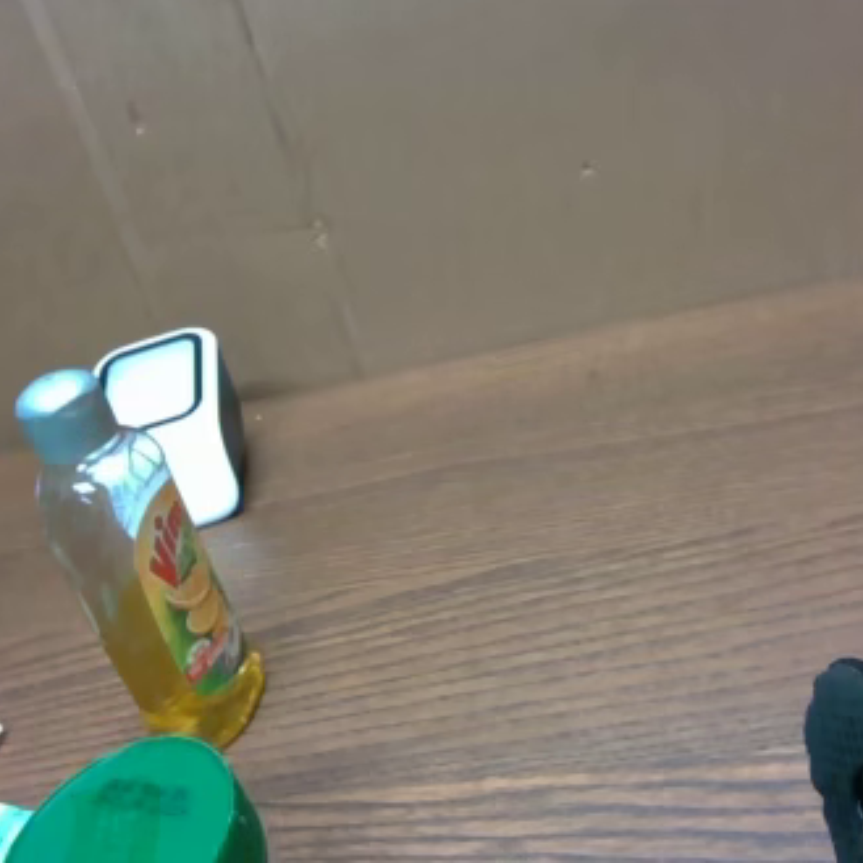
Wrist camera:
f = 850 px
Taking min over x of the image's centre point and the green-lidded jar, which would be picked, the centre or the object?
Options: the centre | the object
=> the object
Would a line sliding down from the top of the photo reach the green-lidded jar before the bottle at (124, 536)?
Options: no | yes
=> no
